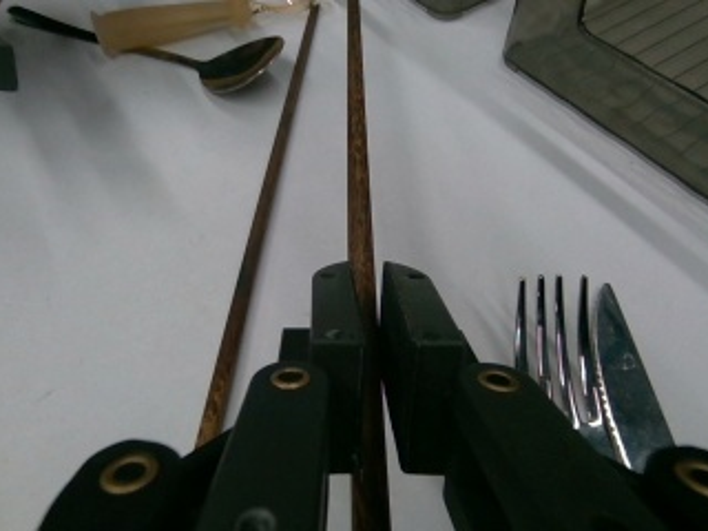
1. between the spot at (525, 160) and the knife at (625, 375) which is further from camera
The spot at (525, 160) lies farther out.
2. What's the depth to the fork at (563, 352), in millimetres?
I'd estimate 153 mm.
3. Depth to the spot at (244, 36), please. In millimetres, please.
Its depth is about 249 mm.
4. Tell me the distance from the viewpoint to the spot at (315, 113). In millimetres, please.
Around 216 mm.
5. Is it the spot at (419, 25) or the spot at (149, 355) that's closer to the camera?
The spot at (149, 355) is closest.
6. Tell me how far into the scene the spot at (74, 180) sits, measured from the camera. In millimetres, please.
Estimated at 198 mm.
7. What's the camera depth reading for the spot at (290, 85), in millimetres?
The camera is 224 mm from the spot at (290, 85).
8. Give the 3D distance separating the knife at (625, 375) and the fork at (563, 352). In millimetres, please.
About 17 mm apart.
